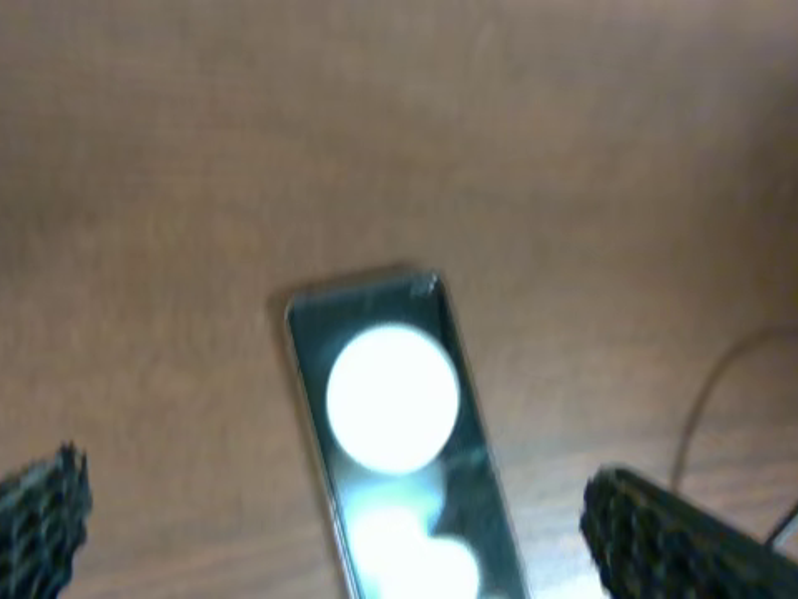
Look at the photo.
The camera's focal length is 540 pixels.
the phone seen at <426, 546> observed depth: 20.8 cm
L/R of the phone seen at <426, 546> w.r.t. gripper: right
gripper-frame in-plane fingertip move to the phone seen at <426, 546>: right: 3.1 cm; down: 10.5 cm
